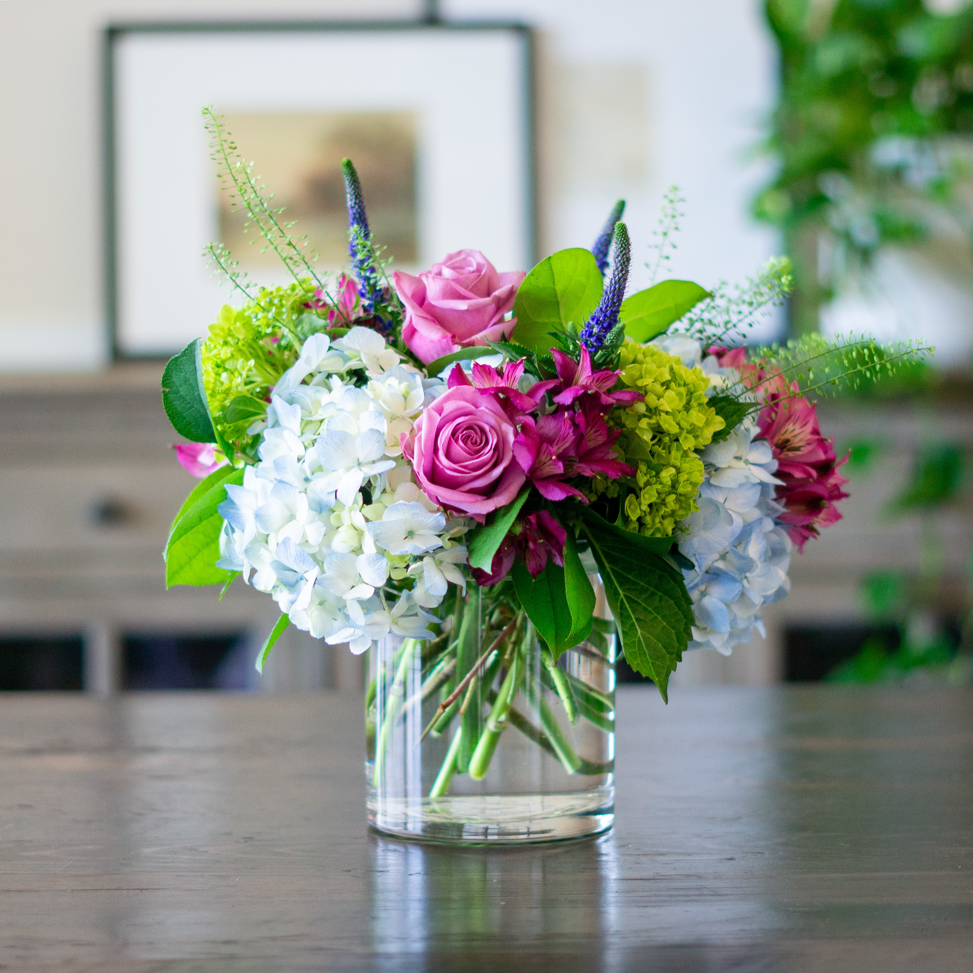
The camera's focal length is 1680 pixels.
(1) depth from camera for the white hydrangea at (x=329, y=509)
Options: 139.2 cm | 79.0 cm | 245.4 cm | 432.6 cm
Solution: 79.0 cm
(2) How wide must the gripper open to fit around the white hydrangea at (x=329, y=509)?
Options: 10.0 cm | 14.9 cm | 6.8 cm
Solution: 14.9 cm
(3) What distance separates the blurred wooden cabinet at (x=136, y=494) from the camera?
Options: 312.7 cm | 484.9 cm | 201.7 cm | 751.8 cm
Solution: 201.7 cm
(4) Give me the width of the clear glass vase at (x=491, y=731), please.
Options: 12.6 cm | 6.4 cm | 24.9 cm
Solution: 12.6 cm
